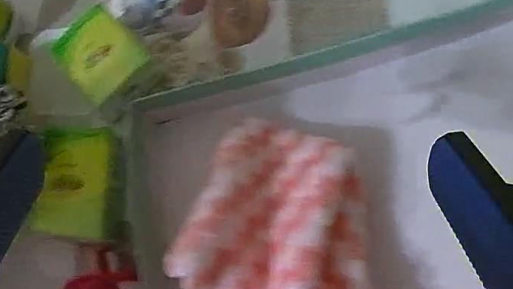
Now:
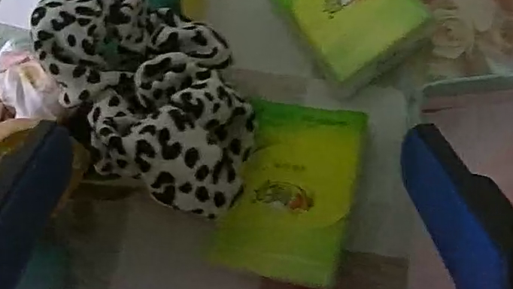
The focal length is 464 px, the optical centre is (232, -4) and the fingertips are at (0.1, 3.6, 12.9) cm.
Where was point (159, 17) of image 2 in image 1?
out of view
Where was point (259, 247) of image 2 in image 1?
[52, 218]
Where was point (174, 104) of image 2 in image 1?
out of view
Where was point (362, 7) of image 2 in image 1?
[107, 60]
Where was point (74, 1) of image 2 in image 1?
out of view
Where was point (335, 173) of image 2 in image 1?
[94, 166]
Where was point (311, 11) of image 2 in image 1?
[79, 69]
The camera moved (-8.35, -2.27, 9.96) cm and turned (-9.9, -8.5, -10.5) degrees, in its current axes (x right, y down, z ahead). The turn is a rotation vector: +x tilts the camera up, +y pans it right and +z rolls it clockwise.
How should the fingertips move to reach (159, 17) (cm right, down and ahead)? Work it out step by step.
Same point in image 1: out of view, so can't triangulate
Depth: about 15.7 cm
Right of the camera = (x - centre x) * depth / focal length = (159 - 232) * 15.7 / 464 = -2.5 cm
Down from the camera = (y - centre y) * depth / focal length = (17 - (-4)) * 15.7 / 464 = 0.7 cm
From the fingertips = (right, down, depth) - fingertips = (-2.5, 0.7, 15.7) - (0.1, 3.6, 12.9) = (-2.6, -2.9, 2.8) cm
Would closing now pinch that exact spot? no
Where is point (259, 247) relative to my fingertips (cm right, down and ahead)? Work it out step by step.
Same point in image 1: (52, 218)
Lens distortion: large, but it mostly cancels out here
Corrected for the turn = (52, 218) rotated by (9.9, 8.5, 10.5) degrees = (109, 93)
Disparity in y = 93 - 247 = -154 px
Pixels from centre = 93 - (-4) = 97 px
Depth = (focal length * move down - pixels from centre * move ahead) / disparity = (464 * (-2.27) - 97 * 9.96) / (-154) = (-1053.28 - 966.12) / (-154) = -2019.4 / (-154) = 13.1 cm
Right of the camera: about 0.9 cm
Down from the camera: about 7.9 cm
From the fingertips = (right, down, depth) - fingertips = (0.9, 7.9, 13.1) - (0.1, 3.6, 12.9) = (0.8, 4.3, 0.2) cm
Would closing now pinch that exact spot? no
